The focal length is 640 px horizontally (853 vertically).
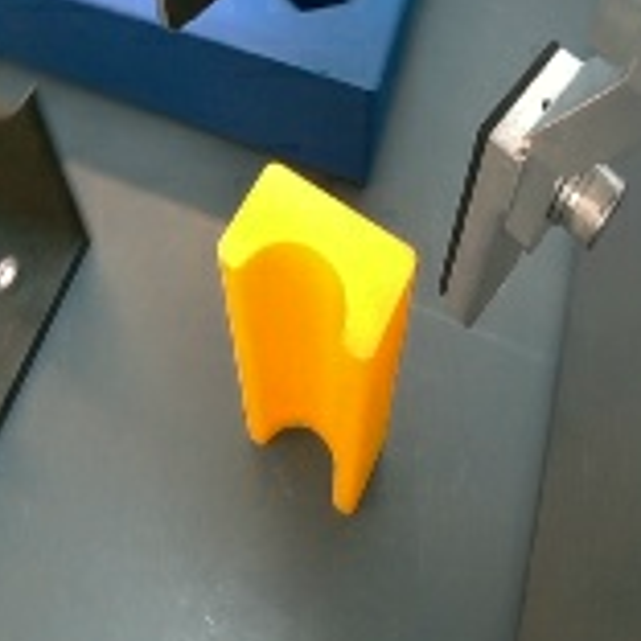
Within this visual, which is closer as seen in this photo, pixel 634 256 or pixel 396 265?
pixel 396 265

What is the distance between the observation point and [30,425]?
10.18 inches

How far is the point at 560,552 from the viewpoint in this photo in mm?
227

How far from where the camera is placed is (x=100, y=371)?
26.8 cm

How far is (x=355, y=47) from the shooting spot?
0.268 metres

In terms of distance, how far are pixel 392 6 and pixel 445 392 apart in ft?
0.420

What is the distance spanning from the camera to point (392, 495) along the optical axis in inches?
9.85

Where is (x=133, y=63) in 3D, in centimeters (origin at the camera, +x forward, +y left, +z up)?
(29.8, 9.0, 9.3)

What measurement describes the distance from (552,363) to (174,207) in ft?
0.574

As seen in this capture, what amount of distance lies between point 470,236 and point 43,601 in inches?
7.53

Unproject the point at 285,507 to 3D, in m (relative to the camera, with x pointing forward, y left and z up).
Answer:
(0.248, 0.014, -0.053)

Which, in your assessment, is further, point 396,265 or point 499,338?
point 499,338

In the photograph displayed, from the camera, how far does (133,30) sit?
0.283 m

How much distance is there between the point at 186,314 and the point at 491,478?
13.4 cm

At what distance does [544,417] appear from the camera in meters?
0.262

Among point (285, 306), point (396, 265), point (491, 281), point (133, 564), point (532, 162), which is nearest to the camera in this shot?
point (532, 162)

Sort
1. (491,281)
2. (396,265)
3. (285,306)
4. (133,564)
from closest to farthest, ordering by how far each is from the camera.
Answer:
(491,281) < (396,265) < (285,306) < (133,564)

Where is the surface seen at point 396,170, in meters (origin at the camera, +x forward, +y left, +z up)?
(0.307, -0.036, 0.054)

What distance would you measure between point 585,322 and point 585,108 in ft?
0.587

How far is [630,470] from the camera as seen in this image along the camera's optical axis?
0.221 m

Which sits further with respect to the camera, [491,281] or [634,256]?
[634,256]

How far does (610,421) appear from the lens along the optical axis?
0.768 feet
